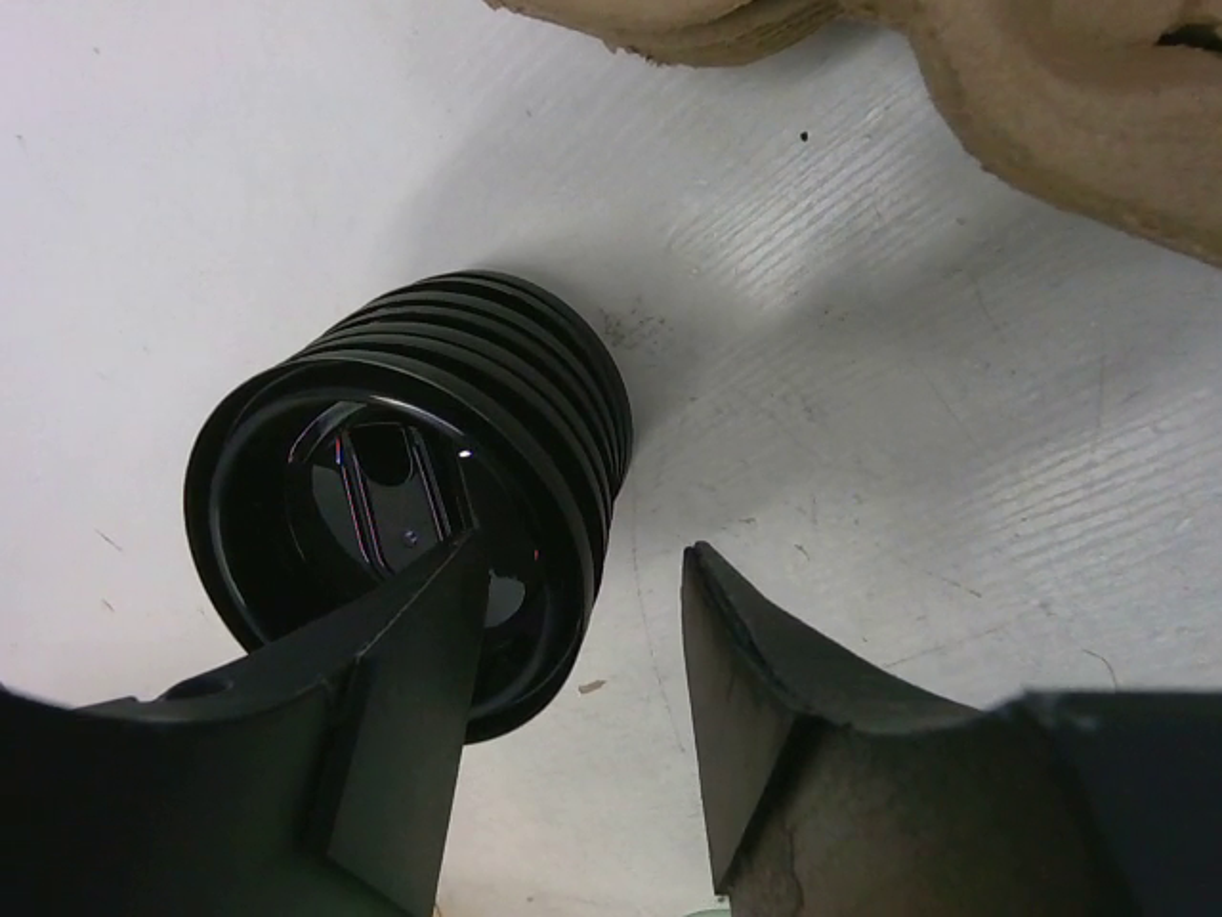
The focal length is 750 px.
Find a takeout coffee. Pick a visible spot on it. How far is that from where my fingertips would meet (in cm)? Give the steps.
Where the fingertips would meet: at (581, 553), depth ≈ 14.9 cm
Takeout coffee: at (506, 383), depth ≈ 14.7 cm
Forward = object depth - fingertip depth = 14.7 - 14.9 = -0.2 cm
Right of the fingertips ≈ -1.5 cm
Down from the fingertips ≈ -3.4 cm
Straight-line distance = √(forward² + right² + down²) = √((-0.2)² + (-1.5)² + (-3.4)²) = 3.7 cm
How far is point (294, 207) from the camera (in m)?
0.253
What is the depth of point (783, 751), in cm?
6.2
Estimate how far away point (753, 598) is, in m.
0.108
